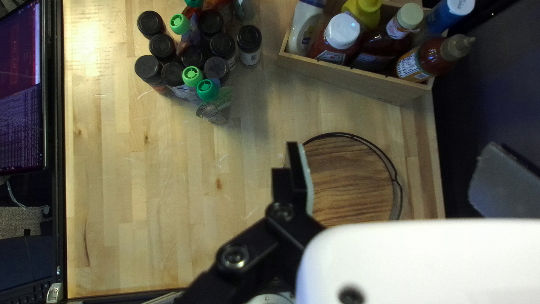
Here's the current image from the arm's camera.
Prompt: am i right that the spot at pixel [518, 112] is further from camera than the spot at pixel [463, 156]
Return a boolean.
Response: false

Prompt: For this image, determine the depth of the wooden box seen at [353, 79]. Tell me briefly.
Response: 60.3 cm, roughly.

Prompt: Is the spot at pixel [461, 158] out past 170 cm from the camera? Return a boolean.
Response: false

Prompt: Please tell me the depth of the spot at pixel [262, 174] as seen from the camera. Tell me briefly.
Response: It's roughly 64.2 cm from the lens.

